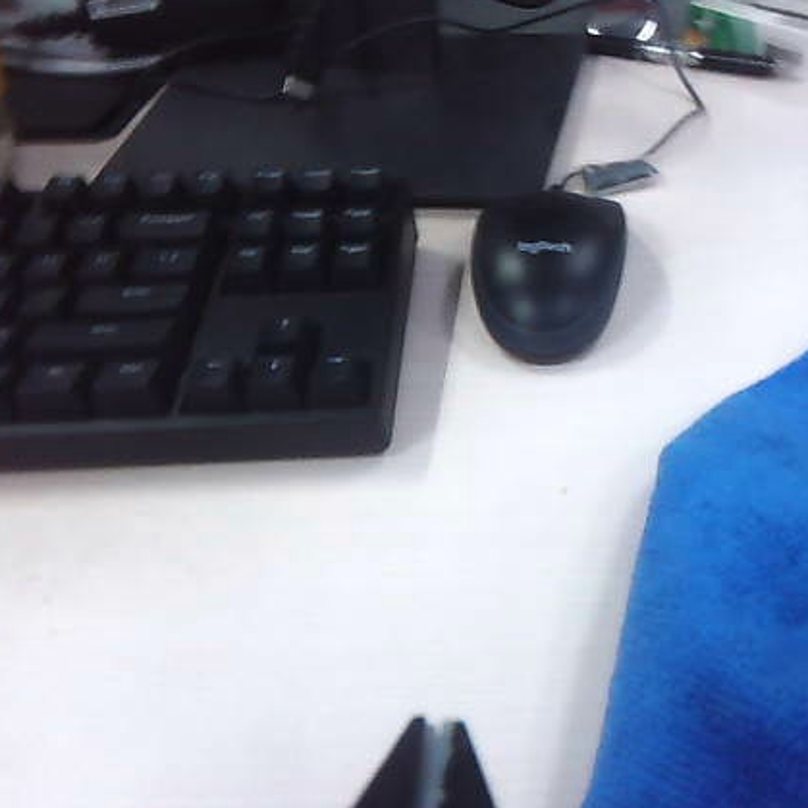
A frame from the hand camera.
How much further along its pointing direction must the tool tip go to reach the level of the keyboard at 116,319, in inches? About 8.3in, forward only.
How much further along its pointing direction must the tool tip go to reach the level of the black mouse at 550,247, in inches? About 9.6in, forward only.
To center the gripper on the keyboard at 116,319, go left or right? Left, that's it.
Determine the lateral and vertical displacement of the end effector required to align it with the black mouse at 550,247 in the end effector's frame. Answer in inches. It's 0.7in to the right and 1.4in down.
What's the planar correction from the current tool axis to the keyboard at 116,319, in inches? Shift 5.2in to the left and 1.9in down.
